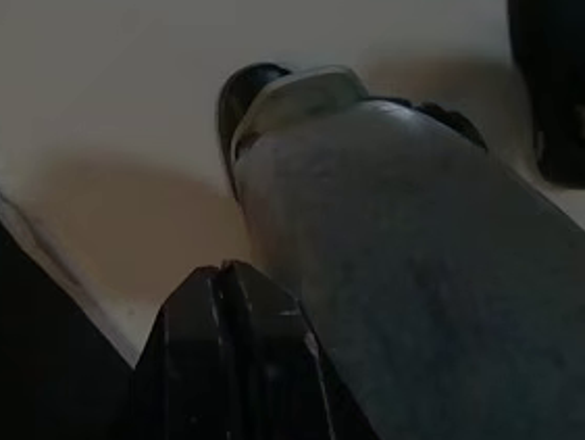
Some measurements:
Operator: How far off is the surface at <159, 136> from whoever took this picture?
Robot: approximately 57.6 centimeters
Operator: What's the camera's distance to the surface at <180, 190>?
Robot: approximately 58.5 centimeters
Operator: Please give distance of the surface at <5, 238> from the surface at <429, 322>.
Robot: approximately 47.6 centimeters
